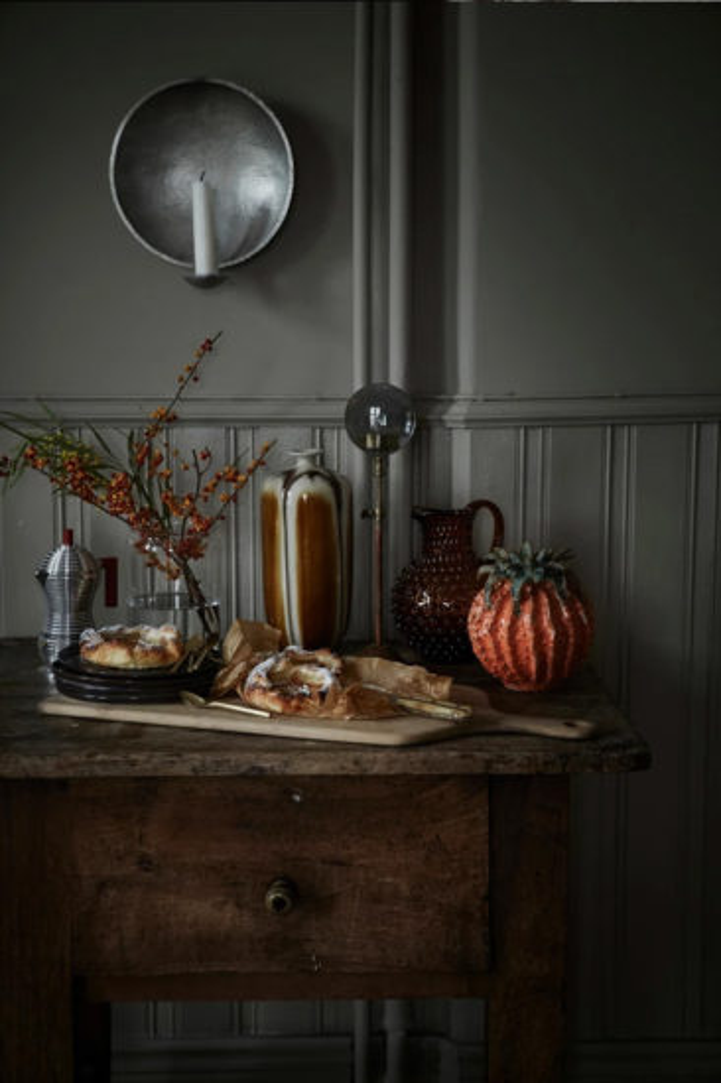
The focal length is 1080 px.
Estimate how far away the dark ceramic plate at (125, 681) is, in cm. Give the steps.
Edges: (52, 669), (213, 682)
Real span ≈ 22.1 cm
Apparent span = √((213 - 52)² + (682 - 669)²) = 162 px
Distance from the camera = focal length × real span / apparent span = 1080 × 22.1 / 162 = 147.3 cm
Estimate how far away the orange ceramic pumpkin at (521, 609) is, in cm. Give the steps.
Edges: (528, 543), (528, 692)
Real span ≈ 21.3 cm
Apparent span = 692 - 543 = 149 px
Distance from the camera = focal length × real span / apparent span = 1080 × 21.3 / 149 = 154.4 cm
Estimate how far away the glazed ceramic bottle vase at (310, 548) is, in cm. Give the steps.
Edges: (305, 449), (305, 648)
Real span ≈ 32.0 cm
Apparent span = 648 - 449 = 199 px
Distance from the camera = focal length × real span / apparent span = 1080 × 32.0 / 199 = 173.7 cm
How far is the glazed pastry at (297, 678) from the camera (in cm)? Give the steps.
Edges: (244, 678), (343, 688)
Real span ≈ 13.4 cm
Apparent span = √((343 - 244)² + (688 - 678)²) = 100 px
Distance from the camera = focal length × real span / apparent span = 1080 × 13.4 / 100 = 144.7 cm
